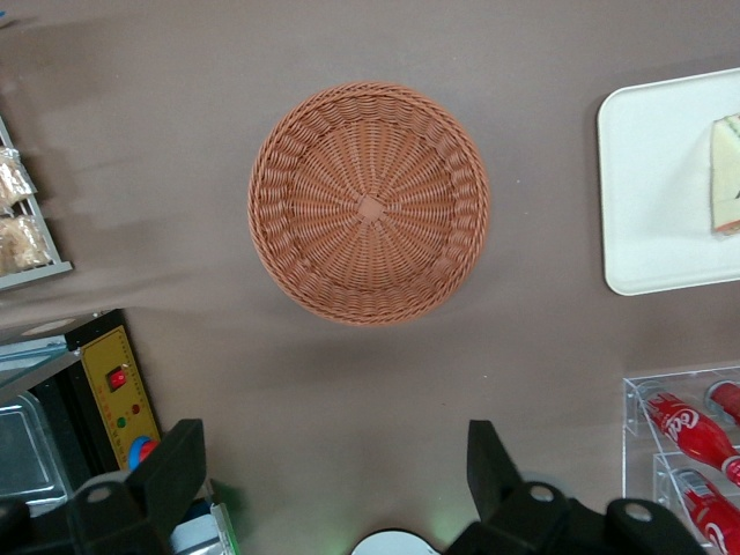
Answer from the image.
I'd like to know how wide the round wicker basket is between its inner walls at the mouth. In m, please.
~0.275 m

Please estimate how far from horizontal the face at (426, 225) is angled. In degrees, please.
~1°

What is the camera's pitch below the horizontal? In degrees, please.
~78°

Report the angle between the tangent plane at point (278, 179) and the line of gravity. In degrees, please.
~38°

